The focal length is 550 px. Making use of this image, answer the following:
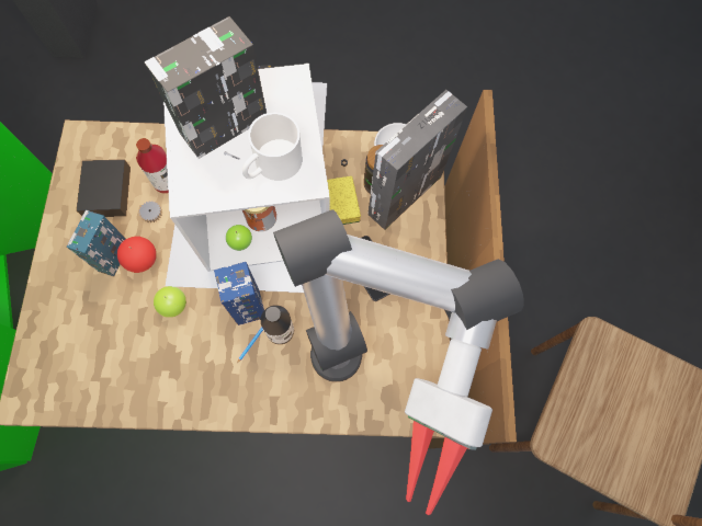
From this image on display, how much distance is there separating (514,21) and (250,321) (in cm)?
202.6

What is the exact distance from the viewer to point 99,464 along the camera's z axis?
185.4 centimetres

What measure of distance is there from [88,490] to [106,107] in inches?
58.70

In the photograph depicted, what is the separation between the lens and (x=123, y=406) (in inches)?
46.29

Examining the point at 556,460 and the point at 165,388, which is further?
the point at 556,460

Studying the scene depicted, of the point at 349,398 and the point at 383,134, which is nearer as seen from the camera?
the point at 349,398

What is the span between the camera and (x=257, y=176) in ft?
3.35

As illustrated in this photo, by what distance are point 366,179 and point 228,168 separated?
382 millimetres

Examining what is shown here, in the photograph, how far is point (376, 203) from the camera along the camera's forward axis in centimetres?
124.2

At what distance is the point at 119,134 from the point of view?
54.86 inches

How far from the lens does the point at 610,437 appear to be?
1479 millimetres

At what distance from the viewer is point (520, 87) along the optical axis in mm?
2400

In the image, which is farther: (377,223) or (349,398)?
(377,223)

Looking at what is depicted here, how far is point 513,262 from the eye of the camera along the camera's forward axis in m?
2.13

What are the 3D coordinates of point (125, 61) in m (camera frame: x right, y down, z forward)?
(-0.975, -0.871, 2.392)

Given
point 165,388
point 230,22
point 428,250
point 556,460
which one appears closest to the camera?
point 230,22

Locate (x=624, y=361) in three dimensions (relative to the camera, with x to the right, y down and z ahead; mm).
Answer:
(767, 275, 1549)

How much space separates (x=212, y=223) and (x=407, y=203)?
464mm

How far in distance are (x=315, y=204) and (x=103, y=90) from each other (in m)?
1.51

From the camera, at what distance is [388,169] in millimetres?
1072

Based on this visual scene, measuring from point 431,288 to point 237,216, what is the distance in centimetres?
67.6

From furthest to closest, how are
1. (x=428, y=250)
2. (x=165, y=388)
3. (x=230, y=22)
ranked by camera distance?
(x=428, y=250) > (x=165, y=388) > (x=230, y=22)

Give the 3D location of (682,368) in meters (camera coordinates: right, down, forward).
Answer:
(0.928, 0.296, 1.546)
